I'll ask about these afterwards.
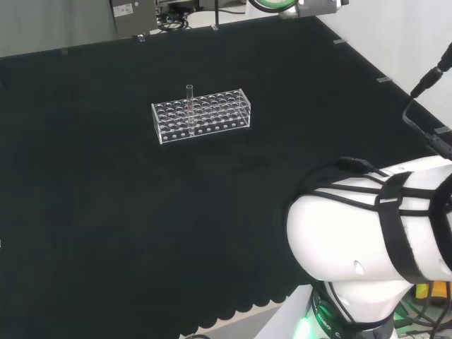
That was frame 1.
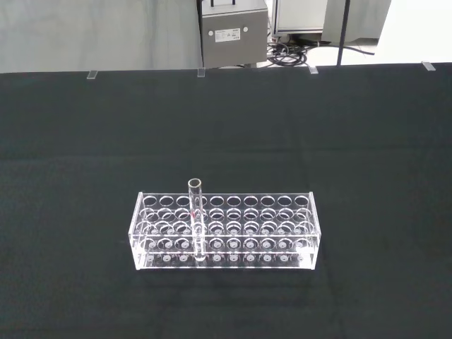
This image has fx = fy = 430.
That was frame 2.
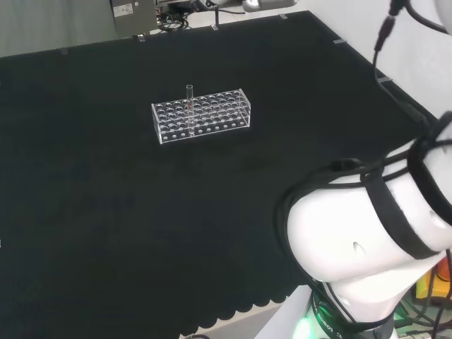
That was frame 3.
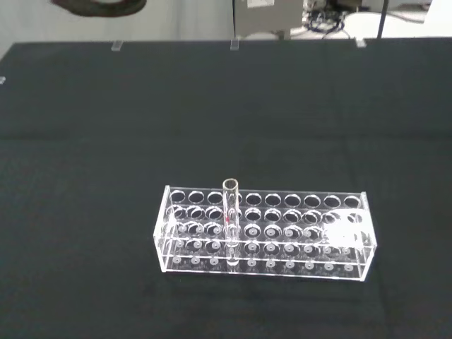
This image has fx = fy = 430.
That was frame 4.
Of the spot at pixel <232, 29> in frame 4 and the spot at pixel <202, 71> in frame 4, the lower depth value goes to the spot at pixel <202, 71> in frame 4.
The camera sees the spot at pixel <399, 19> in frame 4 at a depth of 2.3 m.
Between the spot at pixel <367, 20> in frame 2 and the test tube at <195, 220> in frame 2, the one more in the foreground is the test tube at <195, 220> in frame 2.
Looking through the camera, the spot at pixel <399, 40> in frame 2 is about 1.6 m away.
